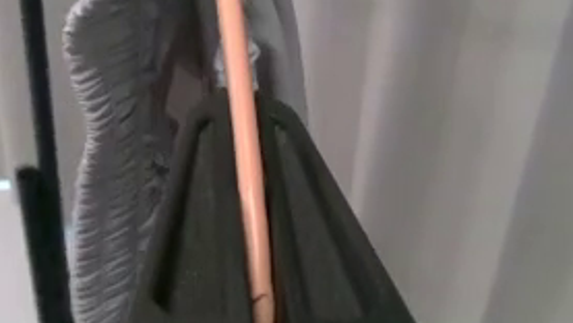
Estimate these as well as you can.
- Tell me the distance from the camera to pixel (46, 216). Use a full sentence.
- Pixel (46, 216) has a depth from the camera of 0.719 m.
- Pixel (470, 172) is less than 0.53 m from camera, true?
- No
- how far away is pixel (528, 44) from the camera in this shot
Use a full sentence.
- Looking through the camera, pixel (528, 44) is about 1.053 m away.
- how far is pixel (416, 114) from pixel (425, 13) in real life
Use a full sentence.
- The direct distance between pixel (425, 13) and pixel (416, 114) works out to 0.179 m.
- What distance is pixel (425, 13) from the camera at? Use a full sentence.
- The image puts pixel (425, 13) at a depth of 1.101 m.
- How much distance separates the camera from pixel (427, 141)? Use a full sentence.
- Pixel (427, 141) sits 1.205 m from the camera.
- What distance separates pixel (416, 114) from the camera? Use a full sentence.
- From the viewpoint of this photo, pixel (416, 114) is 1.189 m away.
